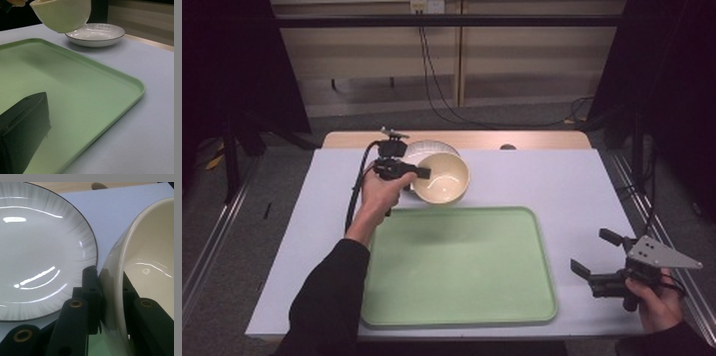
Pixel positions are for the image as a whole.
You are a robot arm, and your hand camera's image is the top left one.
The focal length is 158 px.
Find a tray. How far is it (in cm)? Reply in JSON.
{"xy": [3, 82], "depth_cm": 28.0}
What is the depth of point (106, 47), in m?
0.439
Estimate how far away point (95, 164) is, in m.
0.167
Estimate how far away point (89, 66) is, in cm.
33.7
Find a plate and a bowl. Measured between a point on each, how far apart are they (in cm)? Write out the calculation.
Plate: at (95, 34), depth ~ 51.5 cm
Bowl: at (62, 14), depth ~ 28.0 cm
Difference across the image ~ 5.7 cm
Depth difference = 51.5 - 28.0 = 23.5 cm
Total distance = sqrt(difference across the image**2 + depth difference**2) = sqrt(5.7**2 + 23.5**2) = 24.2 cm
